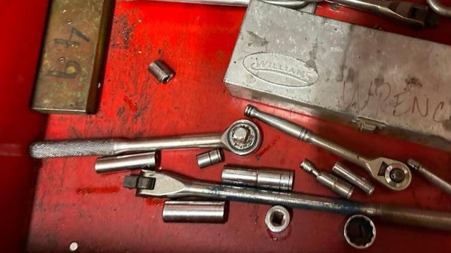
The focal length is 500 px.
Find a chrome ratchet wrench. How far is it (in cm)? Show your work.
Location: (226, 139)
Edges: (29, 151), (260, 136)
Size in the image = √((260 - 29)² + (151 - 136)²) = 231 px
Real size ≈ 25.3 cm
Distance = focal length · real size / size in the image = 500 · 25.3 / 231 = 54.8 cm
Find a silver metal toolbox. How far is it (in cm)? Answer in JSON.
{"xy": [387, 82], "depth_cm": 53.0}
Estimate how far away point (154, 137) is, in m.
0.560
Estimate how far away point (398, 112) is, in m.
0.525
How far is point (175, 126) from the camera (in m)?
0.571
